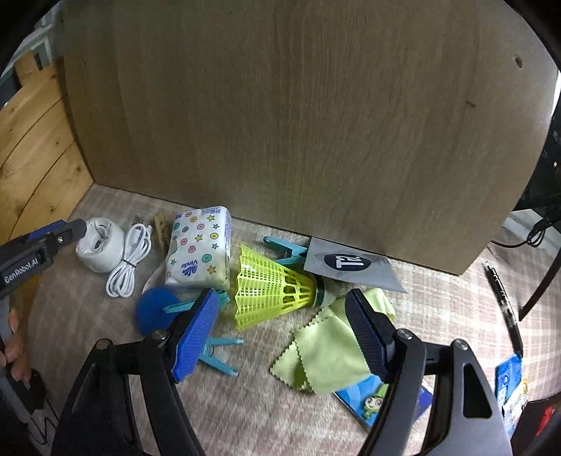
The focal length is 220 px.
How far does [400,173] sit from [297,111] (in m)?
0.086

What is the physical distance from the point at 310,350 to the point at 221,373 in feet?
0.257

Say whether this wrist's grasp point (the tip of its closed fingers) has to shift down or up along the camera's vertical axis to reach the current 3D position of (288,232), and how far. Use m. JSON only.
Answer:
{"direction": "up", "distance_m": 0.038}

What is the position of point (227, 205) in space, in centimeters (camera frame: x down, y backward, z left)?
(-2.9, -21.5, 5.3)

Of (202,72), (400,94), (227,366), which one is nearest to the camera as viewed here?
(400,94)

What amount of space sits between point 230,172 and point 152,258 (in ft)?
0.423

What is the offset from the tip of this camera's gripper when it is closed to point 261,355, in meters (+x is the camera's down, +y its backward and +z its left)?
(0.064, -0.030, 0.016)

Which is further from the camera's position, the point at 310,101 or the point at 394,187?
the point at 394,187

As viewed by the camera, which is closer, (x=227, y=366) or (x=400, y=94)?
(x=400, y=94)

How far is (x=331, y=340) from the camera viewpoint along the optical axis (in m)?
0.150

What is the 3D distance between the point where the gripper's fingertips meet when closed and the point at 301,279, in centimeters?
3.8

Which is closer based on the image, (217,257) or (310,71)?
(310,71)

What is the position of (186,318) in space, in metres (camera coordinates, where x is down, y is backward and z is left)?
(0.037, -0.083, 0.041)

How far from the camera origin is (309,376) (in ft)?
0.462

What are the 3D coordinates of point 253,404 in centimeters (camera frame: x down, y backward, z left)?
(14.0, -13.6, 2.2)

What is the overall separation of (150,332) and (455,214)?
287mm

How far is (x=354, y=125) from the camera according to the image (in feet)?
0.407

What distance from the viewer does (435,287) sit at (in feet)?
0.588

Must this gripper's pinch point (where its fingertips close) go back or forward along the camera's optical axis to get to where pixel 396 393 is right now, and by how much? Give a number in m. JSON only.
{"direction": "back", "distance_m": 0.085}

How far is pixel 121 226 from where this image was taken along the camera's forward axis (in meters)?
0.232

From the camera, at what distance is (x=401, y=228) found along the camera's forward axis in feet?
0.559

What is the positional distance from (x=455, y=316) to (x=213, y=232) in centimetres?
26.2

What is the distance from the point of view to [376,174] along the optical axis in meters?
0.144

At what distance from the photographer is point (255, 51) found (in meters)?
0.103

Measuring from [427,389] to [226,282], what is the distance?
8.41 inches

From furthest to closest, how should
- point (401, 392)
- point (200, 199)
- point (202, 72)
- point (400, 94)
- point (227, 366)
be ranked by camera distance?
1. point (200, 199)
2. point (227, 366)
3. point (202, 72)
4. point (400, 94)
5. point (401, 392)

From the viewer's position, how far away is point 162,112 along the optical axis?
0.150 metres
